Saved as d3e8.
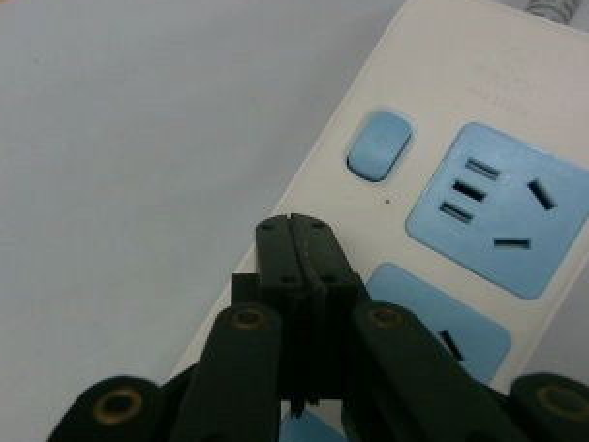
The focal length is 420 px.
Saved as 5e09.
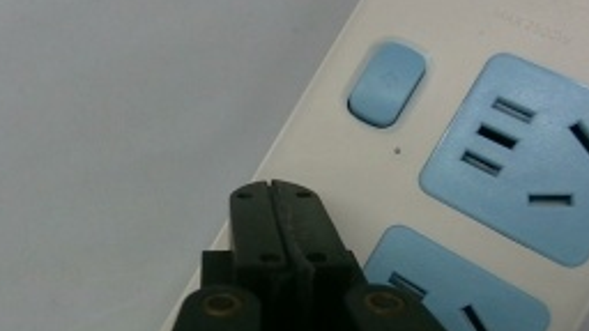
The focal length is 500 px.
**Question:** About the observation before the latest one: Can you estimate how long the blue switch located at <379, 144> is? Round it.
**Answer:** 2 centimetres.

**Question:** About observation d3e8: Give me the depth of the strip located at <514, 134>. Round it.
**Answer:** 10 centimetres.

